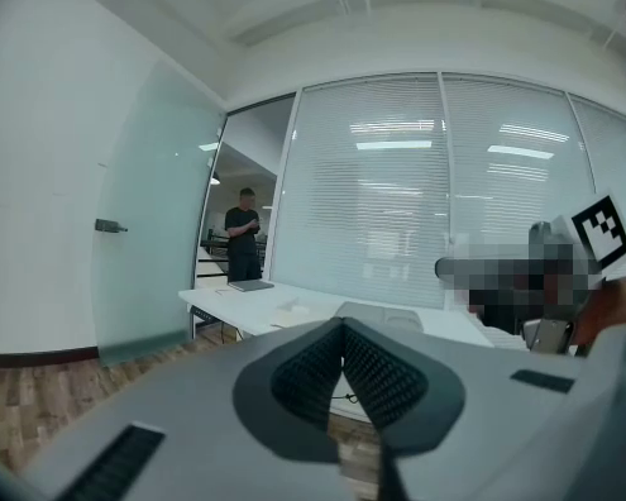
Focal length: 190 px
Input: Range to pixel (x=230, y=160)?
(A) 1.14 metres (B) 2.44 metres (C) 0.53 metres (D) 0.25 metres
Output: (B)
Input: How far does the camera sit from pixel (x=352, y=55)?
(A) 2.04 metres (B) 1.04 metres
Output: (B)
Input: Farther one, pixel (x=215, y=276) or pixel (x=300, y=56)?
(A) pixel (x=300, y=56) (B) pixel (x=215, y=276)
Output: (B)
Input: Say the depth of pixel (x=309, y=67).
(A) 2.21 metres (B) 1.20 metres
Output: (B)
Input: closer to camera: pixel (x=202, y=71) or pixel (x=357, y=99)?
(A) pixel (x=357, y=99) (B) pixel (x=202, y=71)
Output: (A)
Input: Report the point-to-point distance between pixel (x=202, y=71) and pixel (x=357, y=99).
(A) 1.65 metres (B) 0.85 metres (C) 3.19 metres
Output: (A)
